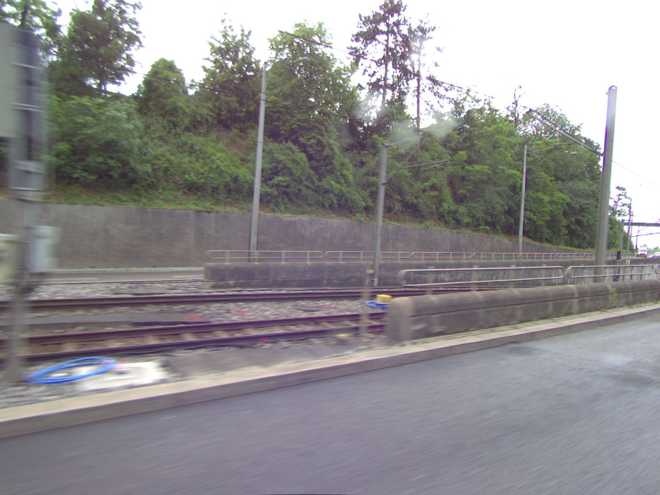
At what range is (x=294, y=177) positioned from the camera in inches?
1099

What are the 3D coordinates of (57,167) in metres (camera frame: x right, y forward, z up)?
(-13.51, 19.51, 3.83)

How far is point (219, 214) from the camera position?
2262cm

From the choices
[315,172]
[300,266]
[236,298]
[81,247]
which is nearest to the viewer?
[236,298]

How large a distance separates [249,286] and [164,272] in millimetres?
4856

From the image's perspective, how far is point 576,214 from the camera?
193 feet

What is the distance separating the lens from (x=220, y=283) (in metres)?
14.2

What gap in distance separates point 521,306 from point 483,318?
3.85ft

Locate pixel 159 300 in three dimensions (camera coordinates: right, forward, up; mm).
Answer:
(-4179, 9705, -1243)

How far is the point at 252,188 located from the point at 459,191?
2916cm

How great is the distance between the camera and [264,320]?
868cm

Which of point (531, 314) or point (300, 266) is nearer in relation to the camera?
point (531, 314)

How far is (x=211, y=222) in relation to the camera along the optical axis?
22295 millimetres

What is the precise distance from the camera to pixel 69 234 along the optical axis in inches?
725

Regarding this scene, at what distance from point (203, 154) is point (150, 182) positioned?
4.03 meters

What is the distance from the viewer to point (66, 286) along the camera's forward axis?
10891mm

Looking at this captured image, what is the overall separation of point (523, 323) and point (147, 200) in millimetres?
19372

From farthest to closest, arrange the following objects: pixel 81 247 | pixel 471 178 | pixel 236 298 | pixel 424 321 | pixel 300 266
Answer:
pixel 471 178, pixel 81 247, pixel 300 266, pixel 236 298, pixel 424 321

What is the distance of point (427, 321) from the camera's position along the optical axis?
21.3 ft

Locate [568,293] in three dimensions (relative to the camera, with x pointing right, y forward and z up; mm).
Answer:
(5295, 9342, -996)

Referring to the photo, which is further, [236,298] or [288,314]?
[236,298]

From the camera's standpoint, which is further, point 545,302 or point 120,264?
point 120,264

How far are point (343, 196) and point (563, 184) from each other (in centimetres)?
4557
